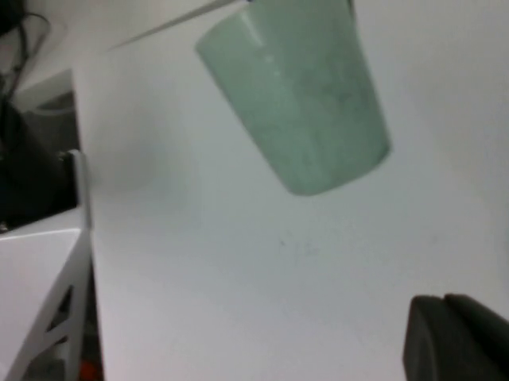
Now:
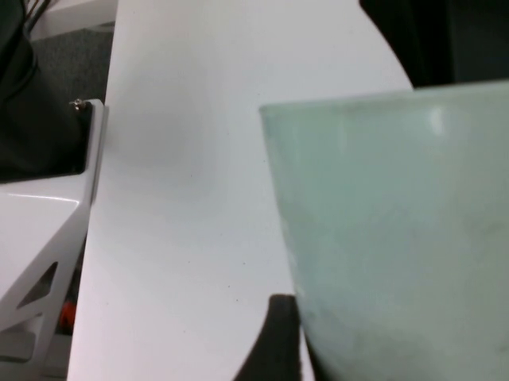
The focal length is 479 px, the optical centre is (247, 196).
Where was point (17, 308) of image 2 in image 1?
[46, 331]
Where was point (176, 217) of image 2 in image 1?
[161, 220]
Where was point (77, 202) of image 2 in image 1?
[78, 229]
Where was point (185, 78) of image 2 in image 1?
[144, 117]
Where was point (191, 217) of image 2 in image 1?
[173, 218]
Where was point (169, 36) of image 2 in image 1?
[123, 89]
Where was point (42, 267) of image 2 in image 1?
[61, 291]
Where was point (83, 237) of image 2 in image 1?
[90, 259]
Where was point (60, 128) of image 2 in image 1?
[53, 174]
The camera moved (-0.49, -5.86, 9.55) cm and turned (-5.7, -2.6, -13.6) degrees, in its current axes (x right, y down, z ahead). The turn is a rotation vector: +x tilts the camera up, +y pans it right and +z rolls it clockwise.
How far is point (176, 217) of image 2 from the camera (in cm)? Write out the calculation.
Match in image 1: (161, 220)
Lens distortion: small
Without the rotation = (161, 220) rotated by (5.7, 2.6, 13.6) degrees = (185, 155)
Disparity in y = 155 − 217 = -62 px
Pixels from centre = 155 − 196 = -41 px
Depth = (focal length × move down − pixels from centre × move ahead) / disparity = (479 × (-5.86) − (-41) × 9.55) / (-62) = (-2806.94 − (-391.55)) / (-62) = -2415.39 / (-62) = 39.0 cm
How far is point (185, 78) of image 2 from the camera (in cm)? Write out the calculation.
Match in image 1: (144, 117)
Lens distortion: small
Without the rotation = (144, 117) rotated by (5.7, 2.6, 13.6) degrees = (192, 48)
Disparity in y = 48 − 78 = -30 px
Pixels from centre = 48 − 196 = -148 px
Depth = (focal length × move down − pixels from centre × move ahead) / disparity = (479 × (-5.86) − (-148) × 9.55) / (-30) = (-2806.94 − (-1413.4)) / (-30) = -1393.54 / (-30) = 46.5 cm
